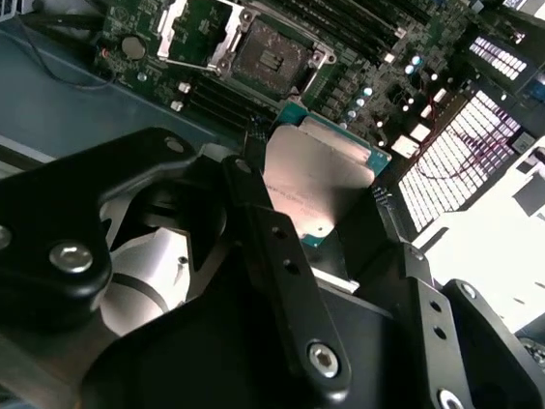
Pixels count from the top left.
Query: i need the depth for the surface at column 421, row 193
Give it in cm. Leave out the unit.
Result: 33
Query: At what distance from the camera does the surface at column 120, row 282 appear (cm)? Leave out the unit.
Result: 41
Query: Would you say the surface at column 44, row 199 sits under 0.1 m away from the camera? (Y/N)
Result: Y
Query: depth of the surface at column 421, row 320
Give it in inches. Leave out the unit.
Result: 3
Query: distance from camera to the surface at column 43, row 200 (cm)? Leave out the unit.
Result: 7
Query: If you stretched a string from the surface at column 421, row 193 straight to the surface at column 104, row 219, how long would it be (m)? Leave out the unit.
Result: 0.30
